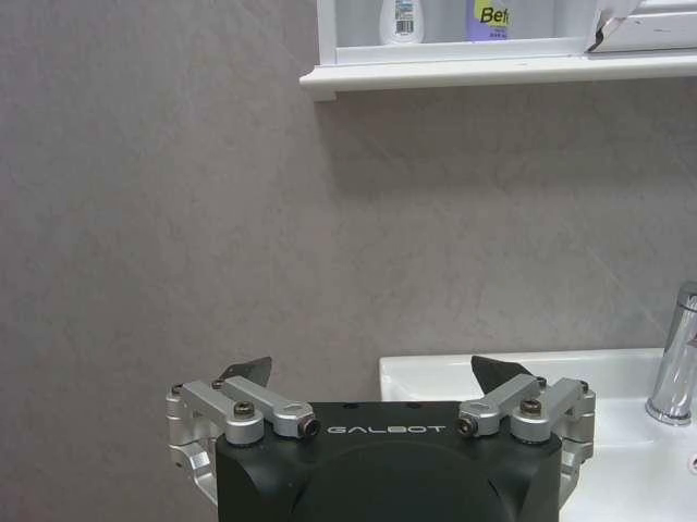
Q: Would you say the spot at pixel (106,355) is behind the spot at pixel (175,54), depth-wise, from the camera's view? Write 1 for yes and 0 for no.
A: 1
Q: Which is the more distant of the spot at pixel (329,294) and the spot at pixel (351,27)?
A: spot at pixel (329,294)
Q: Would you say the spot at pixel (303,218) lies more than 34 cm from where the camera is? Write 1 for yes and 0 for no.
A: 1
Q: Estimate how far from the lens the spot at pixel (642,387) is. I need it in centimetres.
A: 61
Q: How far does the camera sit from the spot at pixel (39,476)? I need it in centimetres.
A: 71
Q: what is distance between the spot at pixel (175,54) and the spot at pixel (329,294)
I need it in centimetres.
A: 37
